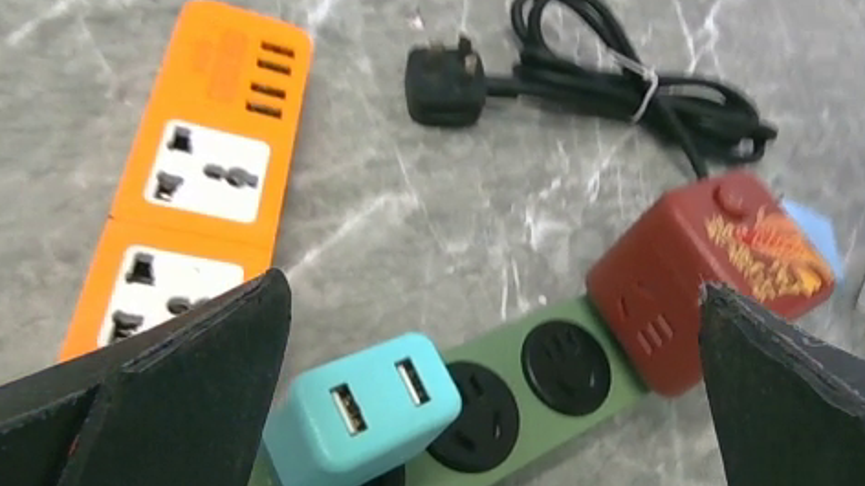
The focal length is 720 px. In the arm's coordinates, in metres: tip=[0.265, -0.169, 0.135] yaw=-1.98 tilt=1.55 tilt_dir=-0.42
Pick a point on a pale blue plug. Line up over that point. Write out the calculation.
Pale blue plug: at (361, 413)
Going straight down, the gripper lands at: (415, 379)
Error right in the image ≈ -0.012 m
Error up in the image ≈ -0.011 m
Image right, in the arm's axes = (cos(yaw), sin(yaw)) = (cos(-1.98), sin(-1.98)) = (-0.398, -0.917)
Image up, in the arm's axes = (-sin(yaw), cos(yaw)) = (0.917, -0.398)
Move = error right * image right + error up * image up = -0.012 * (-0.398, -0.917) + (-0.011) * (0.917, -0.398) = (-0.005, 0.015) m
Goal = tip + move = (0.265, -0.169) + (-0.005, 0.015) = (0.260, -0.154) m
Length of the move = sqrt((-0.005)^2 + 0.015^2) = 0.016 m
Lined up already (within 0.02 m)? 0.016 < 0.02, so yes
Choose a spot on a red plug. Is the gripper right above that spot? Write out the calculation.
Red plug: at (719, 230)
Going straight down, the gripper lands at: (415, 379)
Error right in the image ≈ 0.091 m
Error up in the image ≈ 0.064 m
Image right, in the arm's axes = (cos(yaw), sin(yaw)) = (cos(-1.98), sin(-1.98)) = (-0.398, -0.917)
Image up, in the arm's axes = (-sin(yaw), cos(yaw)) = (0.917, -0.398)
Move = error right * image right + error up * image up = 0.091 * (-0.398, -0.917) + 0.064 * (0.917, -0.398) = (0.022, -0.109) m
Goal = tip + move = (0.265, -0.169) + (0.022, -0.109) = (0.287, -0.278) m
Length of the move = sqrt(0.022^2 + (-0.109)^2) = 0.111 m
Lined up (within 0.02 m)? 0.111 >= 0.02, so no
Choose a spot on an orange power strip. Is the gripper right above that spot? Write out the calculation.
Orange power strip: at (189, 230)
Going straight down, the gripper lands at: (415, 379)
Error right in the image ≈ -0.064 m
Error up in the image ≈ 0.055 m
Image right, in the arm's axes = (cos(yaw), sin(yaw)) = (cos(-1.98), sin(-1.98)) = (-0.398, -0.917)
Image up, in the arm's axes = (-sin(yaw), cos(yaw)) = (0.917, -0.398)
Move = error right * image right + error up * image up = -0.064 * (-0.398, -0.917) + 0.055 * (0.917, -0.398) = (0.076, 0.037) m
Goal = tip + move = (0.265, -0.169) + (0.076, 0.037) = (0.341, -0.132) m
Length of the move = sqrt(0.076^2 + 0.037^2) = 0.085 m
Lined up (within 0.02 m)? 0.085 >= 0.02, so no
